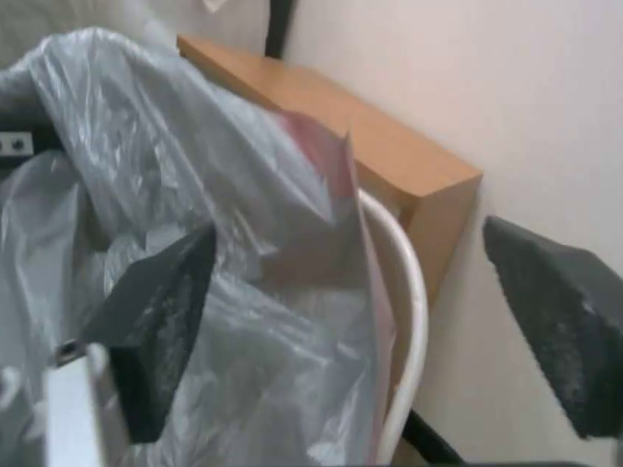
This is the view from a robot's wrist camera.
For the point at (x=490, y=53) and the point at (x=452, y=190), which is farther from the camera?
The point at (x=490, y=53).
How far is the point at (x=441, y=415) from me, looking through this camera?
72.8cm.
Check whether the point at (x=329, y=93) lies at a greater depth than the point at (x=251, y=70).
Yes.
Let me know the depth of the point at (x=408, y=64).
65.5cm.
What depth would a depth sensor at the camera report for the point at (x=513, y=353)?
62.6cm.
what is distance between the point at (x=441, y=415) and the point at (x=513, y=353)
18.4cm.
